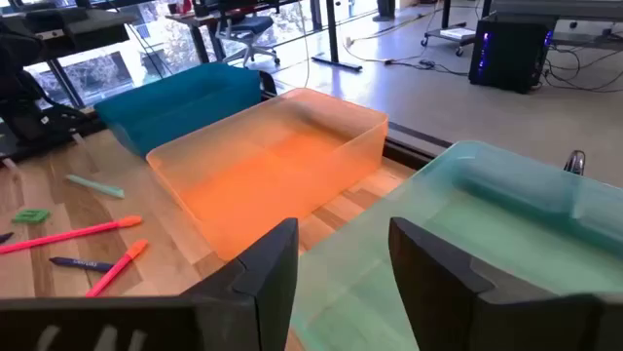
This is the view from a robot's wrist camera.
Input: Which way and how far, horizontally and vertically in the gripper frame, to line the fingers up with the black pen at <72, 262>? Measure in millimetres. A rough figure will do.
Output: 279 millimetres left; 153 millimetres down
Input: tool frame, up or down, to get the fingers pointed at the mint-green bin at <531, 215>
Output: down
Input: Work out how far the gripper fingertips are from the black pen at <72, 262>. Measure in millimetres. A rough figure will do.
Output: 371 millimetres
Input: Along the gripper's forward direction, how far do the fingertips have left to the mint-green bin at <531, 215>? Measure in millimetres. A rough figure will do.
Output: 183 millimetres
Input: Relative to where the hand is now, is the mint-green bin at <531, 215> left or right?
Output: right
